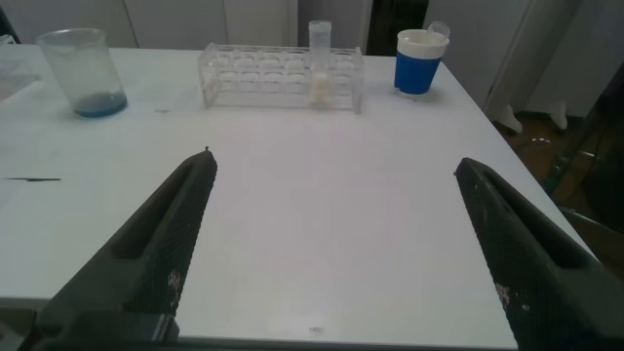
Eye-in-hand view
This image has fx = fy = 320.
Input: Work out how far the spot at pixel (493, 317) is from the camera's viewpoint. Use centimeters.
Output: Approximately 25.0 centimeters.
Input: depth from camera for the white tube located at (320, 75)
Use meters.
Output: Roughly 0.462 meters from the viewpoint.
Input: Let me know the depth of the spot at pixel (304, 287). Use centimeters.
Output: 26.6 centimeters, roughly.
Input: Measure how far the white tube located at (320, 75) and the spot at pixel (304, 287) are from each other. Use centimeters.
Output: Estimated: 31.2 centimeters.
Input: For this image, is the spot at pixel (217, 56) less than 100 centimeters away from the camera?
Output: Yes
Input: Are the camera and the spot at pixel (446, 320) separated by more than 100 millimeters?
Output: Yes
